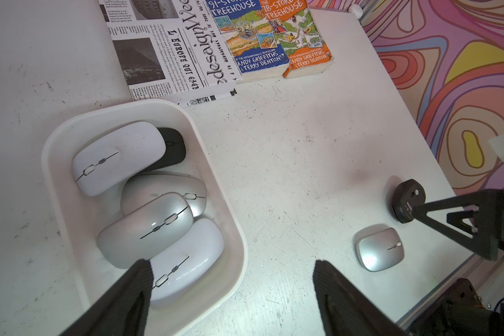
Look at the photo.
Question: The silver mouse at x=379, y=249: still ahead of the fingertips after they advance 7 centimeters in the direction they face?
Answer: yep

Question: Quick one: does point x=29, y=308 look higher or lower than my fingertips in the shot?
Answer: lower

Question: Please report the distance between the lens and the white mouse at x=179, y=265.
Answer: approximately 23.7 centimeters

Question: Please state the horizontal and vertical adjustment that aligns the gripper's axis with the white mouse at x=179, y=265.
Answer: left: 7.5 centimeters / down: 12.4 centimeters

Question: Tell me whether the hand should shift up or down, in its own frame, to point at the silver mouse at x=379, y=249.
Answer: down

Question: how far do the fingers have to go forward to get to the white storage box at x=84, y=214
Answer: approximately 12.0 centimeters

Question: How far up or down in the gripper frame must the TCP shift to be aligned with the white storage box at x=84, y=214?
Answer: down: 6.8 centimeters

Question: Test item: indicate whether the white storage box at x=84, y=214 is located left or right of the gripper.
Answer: left

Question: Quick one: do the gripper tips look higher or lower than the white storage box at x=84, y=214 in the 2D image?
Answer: lower

